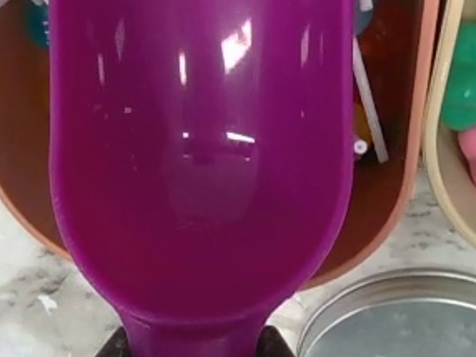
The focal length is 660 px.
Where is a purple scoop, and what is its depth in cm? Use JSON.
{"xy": [203, 151], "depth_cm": 14.1}
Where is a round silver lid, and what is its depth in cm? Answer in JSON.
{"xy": [433, 356], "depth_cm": 20.9}
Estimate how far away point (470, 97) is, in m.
0.14
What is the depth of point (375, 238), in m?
0.15
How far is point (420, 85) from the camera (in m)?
0.13
